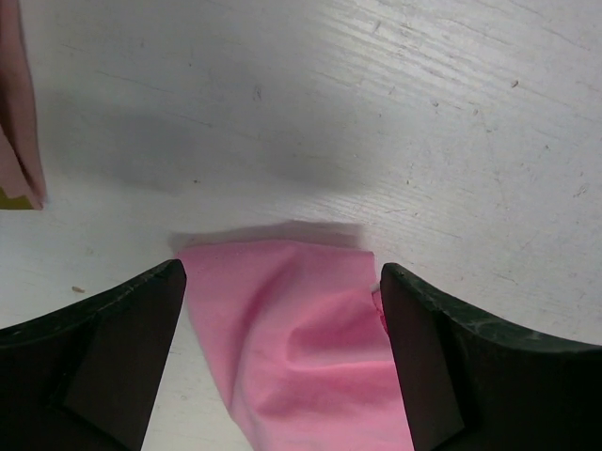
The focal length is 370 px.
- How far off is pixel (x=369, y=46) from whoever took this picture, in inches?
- 6.0 in
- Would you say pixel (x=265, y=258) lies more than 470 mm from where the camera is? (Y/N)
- N
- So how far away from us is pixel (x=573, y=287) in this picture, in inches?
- 8.4 in
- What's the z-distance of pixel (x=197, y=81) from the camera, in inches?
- 6.3 in
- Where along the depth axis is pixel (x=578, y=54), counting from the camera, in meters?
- 0.154 m
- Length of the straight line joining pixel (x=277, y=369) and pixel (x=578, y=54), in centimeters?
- 21.2 cm
